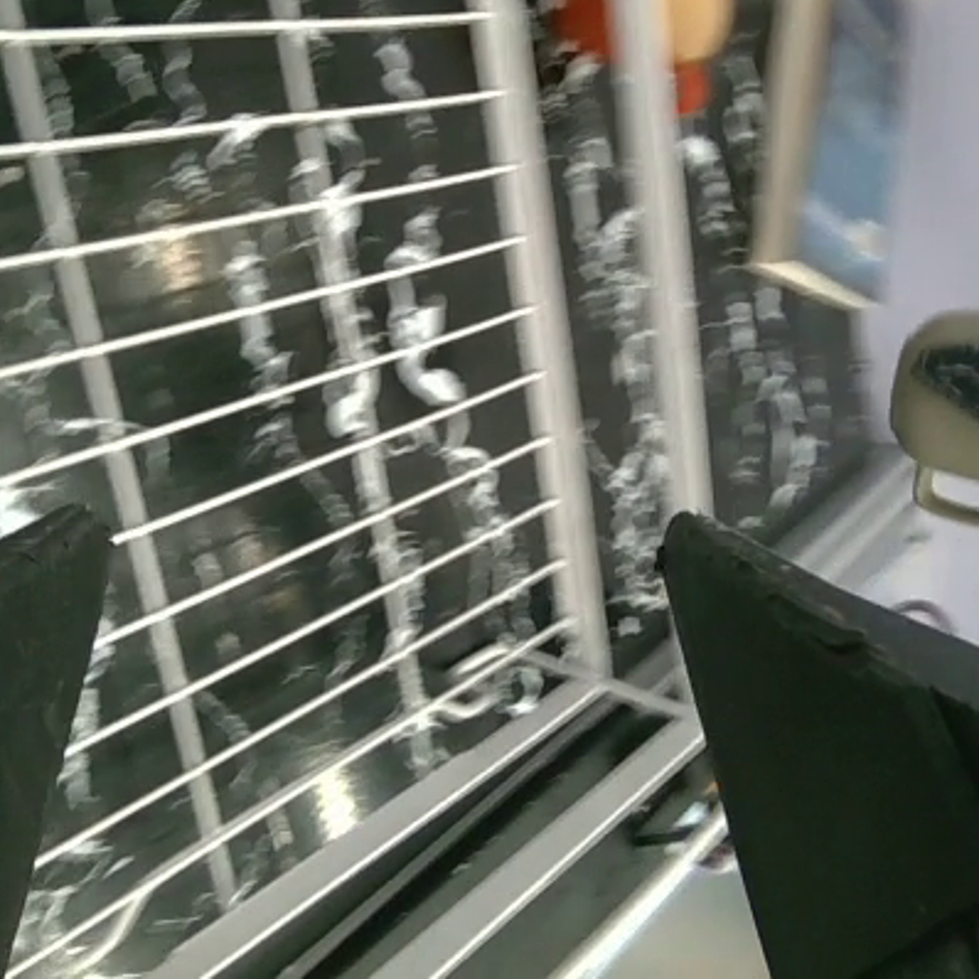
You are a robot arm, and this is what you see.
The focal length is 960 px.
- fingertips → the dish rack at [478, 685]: 0.306 m
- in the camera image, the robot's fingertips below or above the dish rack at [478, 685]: above
